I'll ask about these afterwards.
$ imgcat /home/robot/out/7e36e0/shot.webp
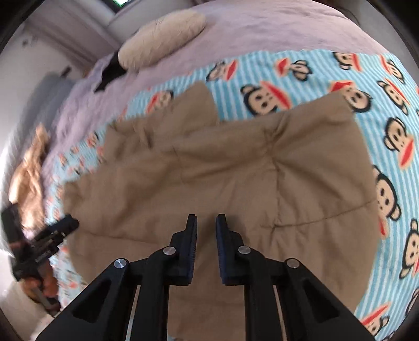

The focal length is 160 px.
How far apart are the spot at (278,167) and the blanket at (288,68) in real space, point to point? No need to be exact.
Just about 0.21 m.
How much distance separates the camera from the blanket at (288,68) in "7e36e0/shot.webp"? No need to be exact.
0.21 m from the camera.
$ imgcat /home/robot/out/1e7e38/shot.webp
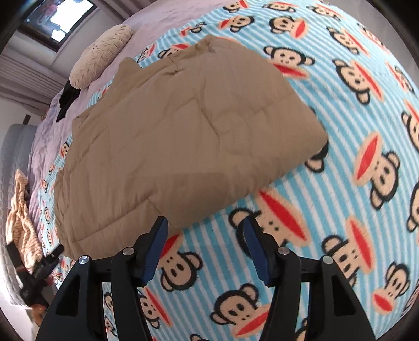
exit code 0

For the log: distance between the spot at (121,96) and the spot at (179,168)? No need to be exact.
Roughly 0.20 m.
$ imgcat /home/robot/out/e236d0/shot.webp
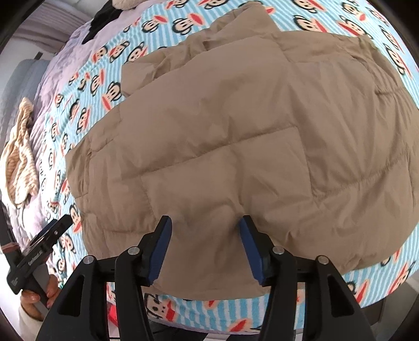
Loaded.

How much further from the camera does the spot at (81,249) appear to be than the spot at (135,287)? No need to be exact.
Roughly 0.26 m farther from the camera.
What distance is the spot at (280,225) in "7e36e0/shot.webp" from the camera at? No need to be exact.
It's roughly 0.13 m from the lens.
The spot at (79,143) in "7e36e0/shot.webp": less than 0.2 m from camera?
no
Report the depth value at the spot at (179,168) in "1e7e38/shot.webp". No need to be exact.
Depth: 0.15 m.
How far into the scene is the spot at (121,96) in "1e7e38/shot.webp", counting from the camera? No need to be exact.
That's 0.23 m.
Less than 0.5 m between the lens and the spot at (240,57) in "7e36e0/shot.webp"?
yes
